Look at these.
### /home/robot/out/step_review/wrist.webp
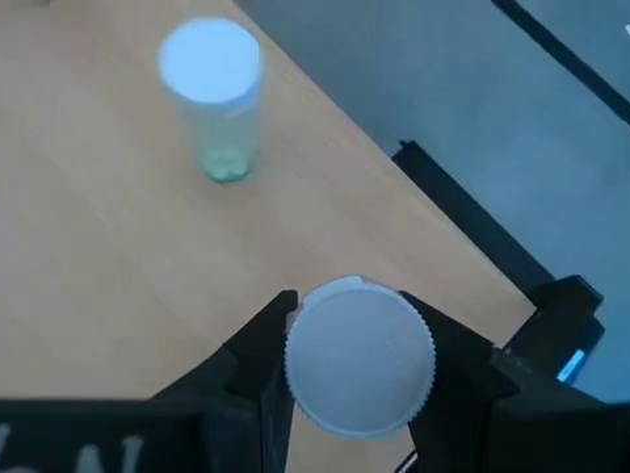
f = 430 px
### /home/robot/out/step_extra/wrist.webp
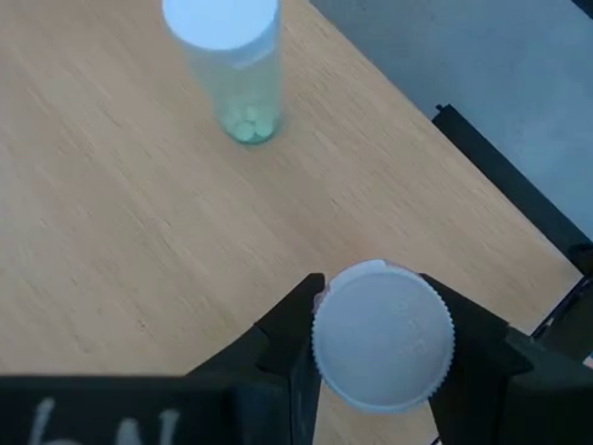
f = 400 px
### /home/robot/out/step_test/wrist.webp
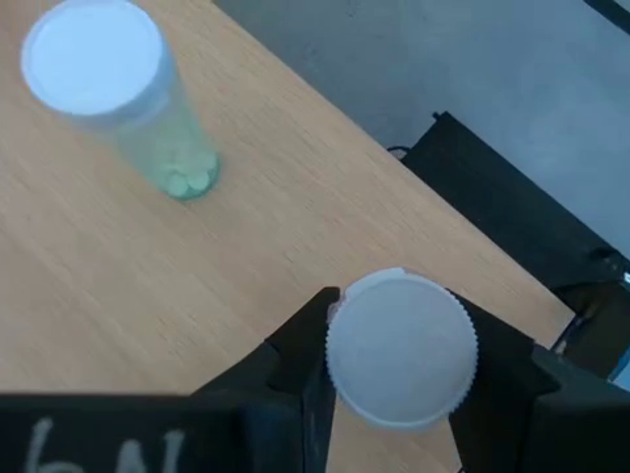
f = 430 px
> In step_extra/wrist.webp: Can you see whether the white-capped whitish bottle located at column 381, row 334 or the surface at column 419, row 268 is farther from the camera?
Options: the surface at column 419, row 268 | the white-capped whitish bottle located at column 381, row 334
the surface at column 419, row 268
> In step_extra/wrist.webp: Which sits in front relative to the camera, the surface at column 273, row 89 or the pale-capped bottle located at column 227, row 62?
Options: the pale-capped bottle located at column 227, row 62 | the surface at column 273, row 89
the pale-capped bottle located at column 227, row 62
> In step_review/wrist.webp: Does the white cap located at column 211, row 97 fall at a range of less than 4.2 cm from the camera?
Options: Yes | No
No
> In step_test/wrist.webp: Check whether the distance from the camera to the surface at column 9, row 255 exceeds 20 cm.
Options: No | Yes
No
